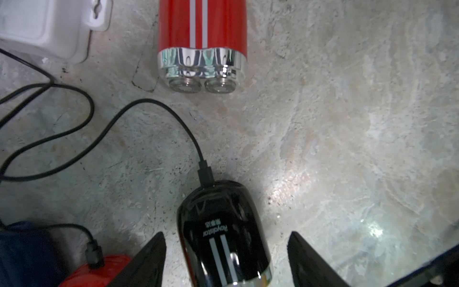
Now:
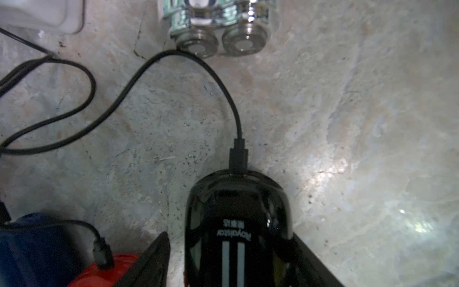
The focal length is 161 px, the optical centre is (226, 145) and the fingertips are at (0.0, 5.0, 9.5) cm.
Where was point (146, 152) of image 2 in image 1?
[138, 164]
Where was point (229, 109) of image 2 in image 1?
[209, 131]
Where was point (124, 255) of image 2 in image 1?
[112, 256]
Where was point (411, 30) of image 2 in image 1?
[330, 85]
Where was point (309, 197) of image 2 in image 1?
[269, 199]
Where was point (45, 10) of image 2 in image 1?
[59, 47]
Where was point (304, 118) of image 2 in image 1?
[264, 140]
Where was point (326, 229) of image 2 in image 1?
[281, 224]
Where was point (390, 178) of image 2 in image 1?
[322, 184]
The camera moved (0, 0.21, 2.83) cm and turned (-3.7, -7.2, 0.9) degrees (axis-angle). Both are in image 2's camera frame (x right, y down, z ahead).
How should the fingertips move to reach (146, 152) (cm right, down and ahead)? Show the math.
In image 1: (138, 164)
Lens distortion: small
Without the rotation = (138, 164) rotated by (3.7, 7.2, -0.9) degrees = (163, 154)
Disparity in x = 163 - 146 = 17 px
Pixels from centre = 163 - 226 = -63 px
Depth = (focal length * move right - pixels from centre * move ahead) / disparity = (161 * 0 - (-63) * 2.83) / 17 = (0 - (-178.29)) / 17 = 178.29 / 17 = 10.5 cm
Right of the camera = (x - centre x) * depth / focal length = (146 - 226) * 10.5 / 161 = -5.2 cm
Down from the camera = (y - centre y) * depth / focal length = (152 - 145) * 10.5 / 161 = 0.5 cm
Offset = (right, down, depth) - fingertips = (-5.2, 0.5, 10.5) - (0.0, 5.0, 9.5) = (-5.2, -4.5, 1.0) cm
Between the fingers? no
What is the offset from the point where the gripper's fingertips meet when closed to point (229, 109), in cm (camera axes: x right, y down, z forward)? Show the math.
In image 1: (209, 131)
Lens distortion: small, but non-square pixels can throw off triangulation
Depth by eye ~ 9.8 cm
Right of the camera = (x - centre x) * depth / focal length = (229 - 226) * 9.8 / 161 = 0.2 cm
Down from the camera = (y - centre y) * depth / focal length = (109 - 145) * 9.8 / 161 = -2.2 cm
Offset = (right, down, depth) - fingertips = (0.2, -2.2, 9.8) - (0.0, 5.0, 9.5) = (0.2, -7.2, 0.3) cm
Between the fingers? no
